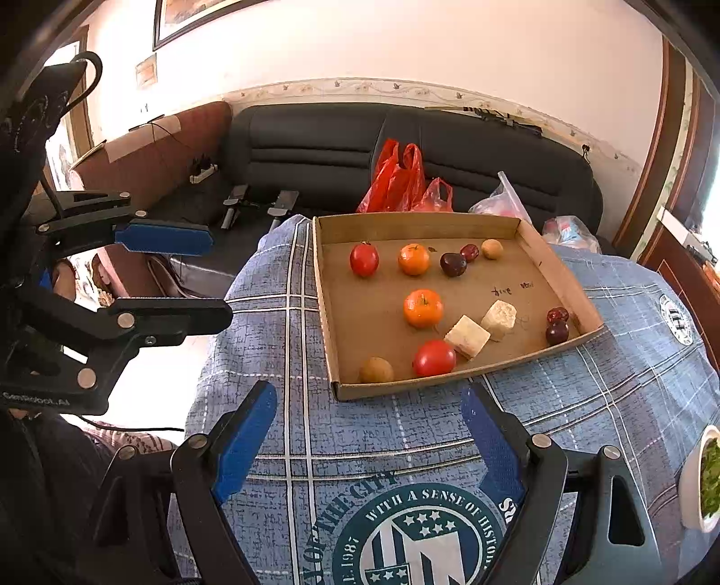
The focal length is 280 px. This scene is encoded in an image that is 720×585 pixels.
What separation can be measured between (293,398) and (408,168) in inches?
37.67

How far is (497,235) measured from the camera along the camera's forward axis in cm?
36.5

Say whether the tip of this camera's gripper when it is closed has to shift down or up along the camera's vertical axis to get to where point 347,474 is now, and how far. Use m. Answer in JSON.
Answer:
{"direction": "down", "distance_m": 0.077}

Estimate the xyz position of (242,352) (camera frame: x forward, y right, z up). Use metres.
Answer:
(0.224, -0.109, -0.037)

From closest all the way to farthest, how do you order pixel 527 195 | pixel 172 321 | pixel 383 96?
pixel 172 321 < pixel 527 195 < pixel 383 96

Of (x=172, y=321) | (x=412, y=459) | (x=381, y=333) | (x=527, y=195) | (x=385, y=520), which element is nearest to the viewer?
(x=172, y=321)

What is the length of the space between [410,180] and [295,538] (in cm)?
105.6

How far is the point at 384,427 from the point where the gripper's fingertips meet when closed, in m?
0.084

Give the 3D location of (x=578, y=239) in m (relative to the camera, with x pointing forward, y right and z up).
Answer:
(0.721, 0.721, 0.238)

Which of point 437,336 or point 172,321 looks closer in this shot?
point 172,321

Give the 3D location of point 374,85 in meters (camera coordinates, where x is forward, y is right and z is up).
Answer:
(1.005, 0.034, 1.068)

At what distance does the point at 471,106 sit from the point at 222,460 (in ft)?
4.697

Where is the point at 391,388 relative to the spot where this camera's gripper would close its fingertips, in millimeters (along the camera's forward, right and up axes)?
(61, 16, -19)

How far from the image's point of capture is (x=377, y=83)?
3.262ft

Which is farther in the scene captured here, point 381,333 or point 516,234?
point 516,234

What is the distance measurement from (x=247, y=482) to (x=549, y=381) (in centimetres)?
27.4

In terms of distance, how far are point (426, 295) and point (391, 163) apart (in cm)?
84.8

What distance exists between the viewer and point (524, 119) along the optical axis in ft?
2.977

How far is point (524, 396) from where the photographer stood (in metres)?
0.212

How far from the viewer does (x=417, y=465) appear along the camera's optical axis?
0.174 m

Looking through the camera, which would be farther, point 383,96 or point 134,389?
point 383,96

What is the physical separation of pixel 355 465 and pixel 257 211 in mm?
1176

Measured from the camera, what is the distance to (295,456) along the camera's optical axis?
0.554 ft

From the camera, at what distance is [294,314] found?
0.254m

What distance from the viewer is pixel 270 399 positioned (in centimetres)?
10.8

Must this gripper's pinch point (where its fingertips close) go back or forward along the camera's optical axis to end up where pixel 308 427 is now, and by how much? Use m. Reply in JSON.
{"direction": "forward", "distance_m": 0.058}

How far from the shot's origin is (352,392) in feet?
0.622
